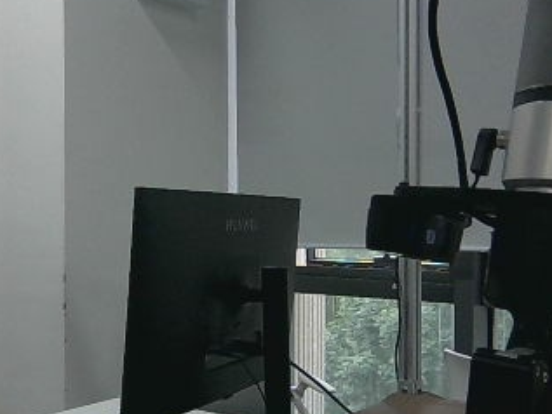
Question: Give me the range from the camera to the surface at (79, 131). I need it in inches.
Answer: 95.0 in.

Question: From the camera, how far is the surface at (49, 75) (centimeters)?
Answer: 238.5 cm.

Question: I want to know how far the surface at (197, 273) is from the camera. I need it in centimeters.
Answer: 114.0 cm.

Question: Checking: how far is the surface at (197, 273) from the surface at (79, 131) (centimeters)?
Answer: 139.8 cm.

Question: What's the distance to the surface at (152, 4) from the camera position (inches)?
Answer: 106.1 in.

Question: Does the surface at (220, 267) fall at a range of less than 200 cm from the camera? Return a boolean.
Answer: True

